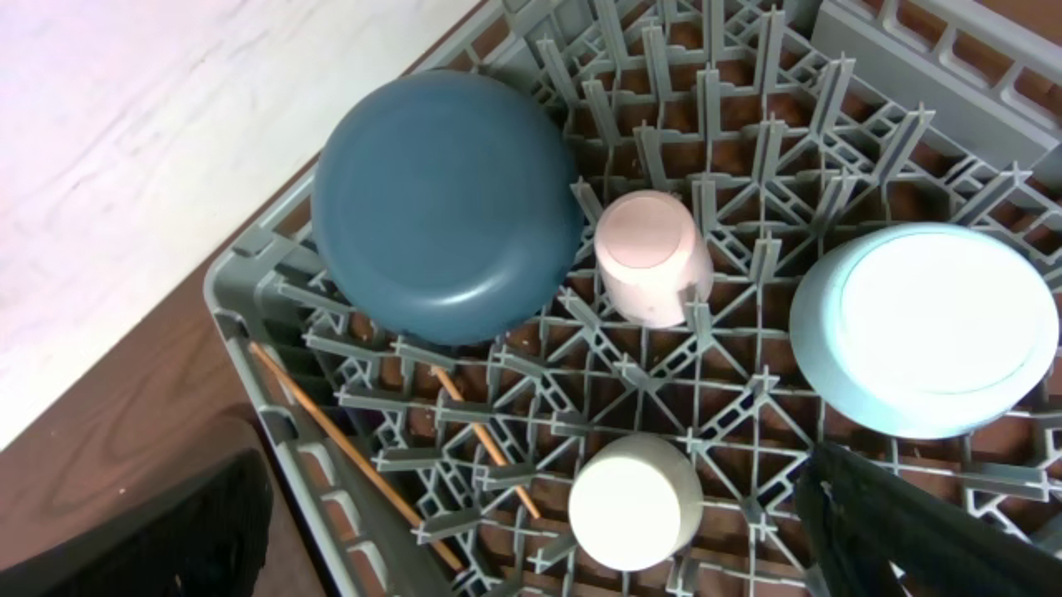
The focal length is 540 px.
Query: Tell me the distance from the viewpoint to the dark-blue bowl at (442, 198). (in inches) Use a full sentence.
Result: Measured from the camera, the dark-blue bowl at (442, 198) is 13.9 inches away.
Query: width of the dark-blue bowl at (442, 198), in inches? Use a full sentence.
Result: The dark-blue bowl at (442, 198) has a width of 7.2 inches.
